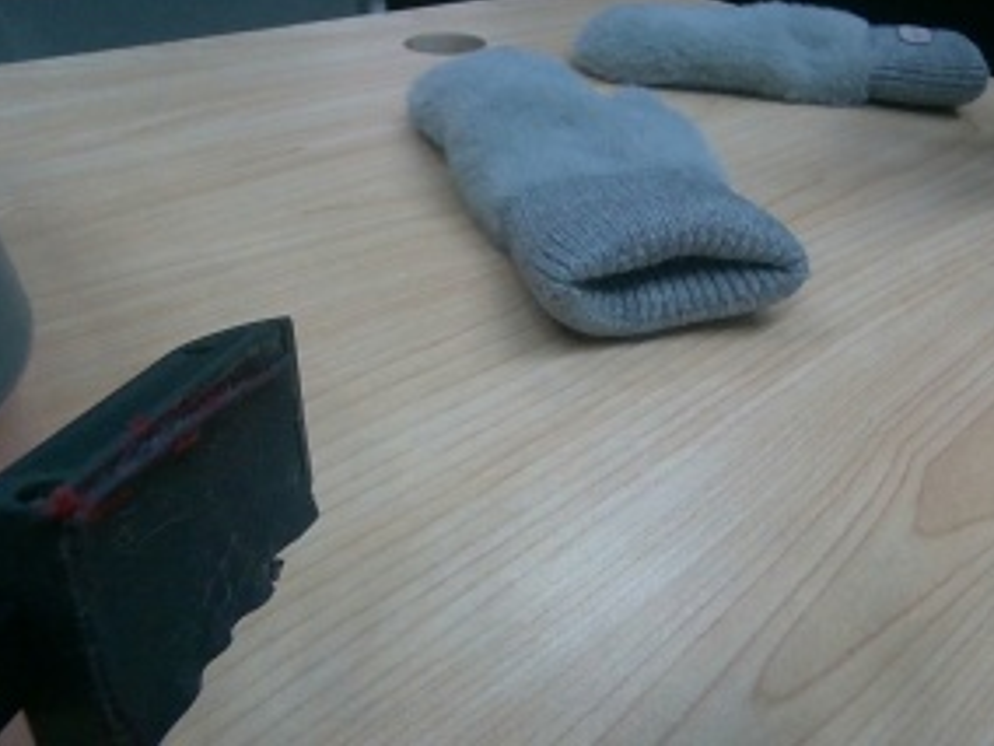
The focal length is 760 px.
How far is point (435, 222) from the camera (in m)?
0.281
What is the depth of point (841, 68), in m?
0.401
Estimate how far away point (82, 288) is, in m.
0.232
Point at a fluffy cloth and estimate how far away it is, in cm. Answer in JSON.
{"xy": [789, 54], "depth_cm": 40.4}
